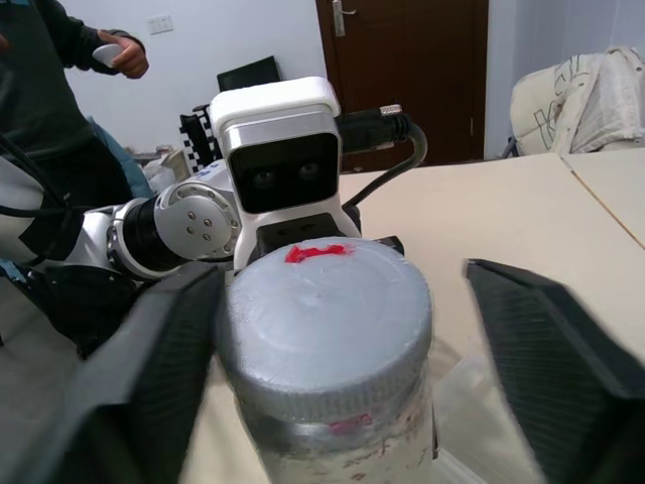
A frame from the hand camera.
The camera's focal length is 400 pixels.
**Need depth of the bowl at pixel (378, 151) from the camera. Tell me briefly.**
I can't find the bowl in this picture.

**Depth to the lid at pixel (324, 328), please. Tell me briefly.**
It's about 8 cm away.

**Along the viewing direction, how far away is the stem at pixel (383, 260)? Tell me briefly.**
I don't see any stem in this image.

